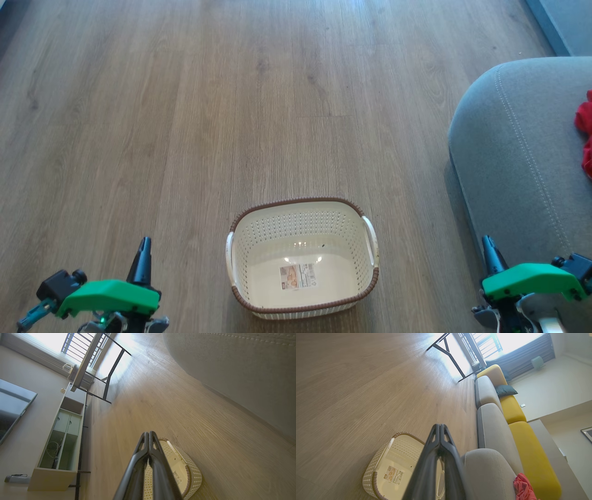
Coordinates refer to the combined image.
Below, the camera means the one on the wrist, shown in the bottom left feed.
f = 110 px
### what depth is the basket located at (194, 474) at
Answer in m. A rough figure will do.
0.35 meters

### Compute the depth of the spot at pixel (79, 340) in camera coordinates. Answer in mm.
2855 millimeters

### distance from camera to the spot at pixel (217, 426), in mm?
460 millimeters

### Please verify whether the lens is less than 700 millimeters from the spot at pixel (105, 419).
No

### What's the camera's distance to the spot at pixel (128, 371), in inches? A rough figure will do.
56 inches

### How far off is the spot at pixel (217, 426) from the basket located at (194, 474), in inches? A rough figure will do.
9 inches

